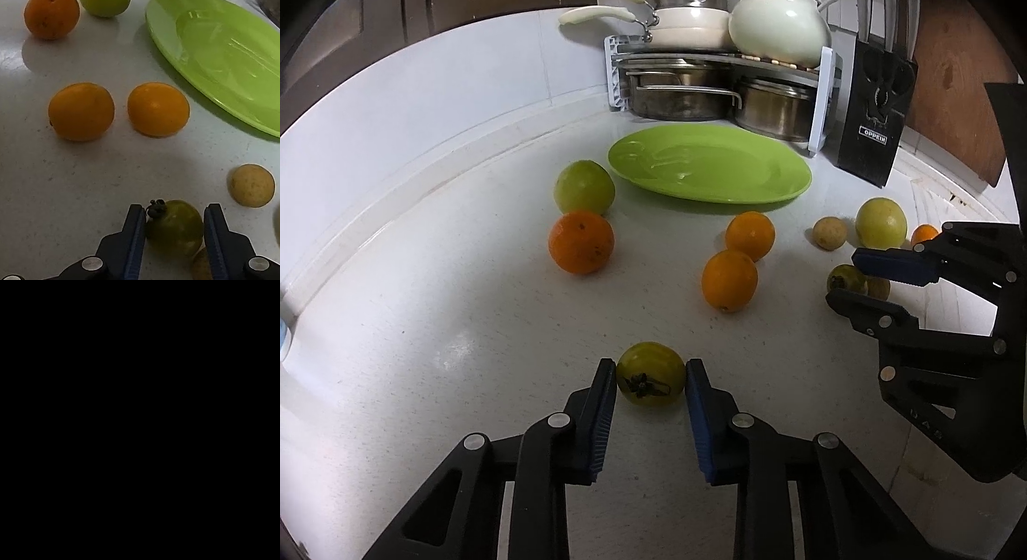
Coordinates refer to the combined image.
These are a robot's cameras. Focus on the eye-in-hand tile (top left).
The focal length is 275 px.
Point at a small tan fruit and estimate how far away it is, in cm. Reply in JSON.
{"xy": [202, 270], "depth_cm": 13.1}
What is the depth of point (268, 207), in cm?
18.8
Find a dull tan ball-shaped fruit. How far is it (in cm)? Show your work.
Position in the image: (252, 186)
Opposite edges: (251, 163), (251, 207)
Size in the image = 207 − 163 = 44 px
Physical size ≈ 2.9 cm
Distance = focal length × physical size / size in the image = 275 × 2.9 / 44 = 18.1 cm
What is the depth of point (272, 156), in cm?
22.2
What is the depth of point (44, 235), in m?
0.124
